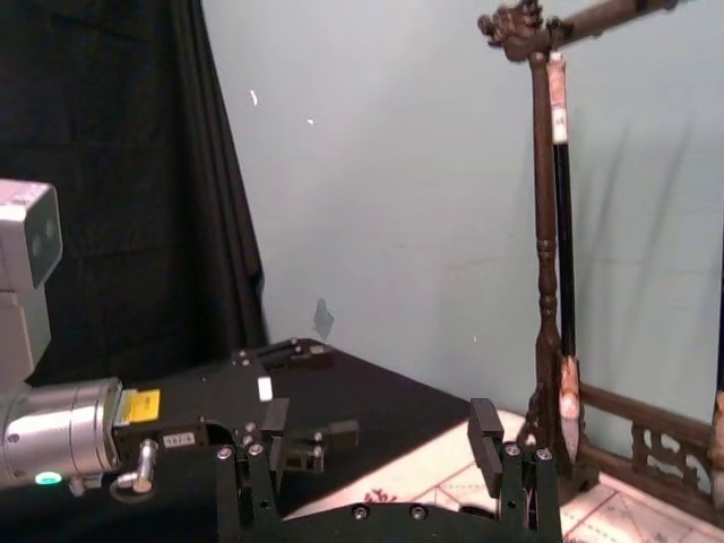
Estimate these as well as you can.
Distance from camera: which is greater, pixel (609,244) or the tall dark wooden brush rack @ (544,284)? pixel (609,244)
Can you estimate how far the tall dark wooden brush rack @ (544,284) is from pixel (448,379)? 275 mm
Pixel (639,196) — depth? 370 mm
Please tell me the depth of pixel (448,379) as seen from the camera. 556 mm
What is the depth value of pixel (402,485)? 387 mm
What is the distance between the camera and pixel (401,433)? 463 mm
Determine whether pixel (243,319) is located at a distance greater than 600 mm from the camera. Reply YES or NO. YES
